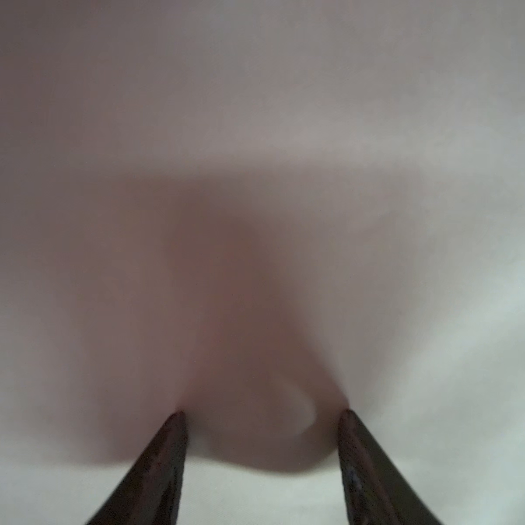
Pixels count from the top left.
How far vertically does the cloth seen at (258,214) sit from the gripper's forward line, in the gripper's own frame?
[A] up 6 cm [B] down 6 cm
A
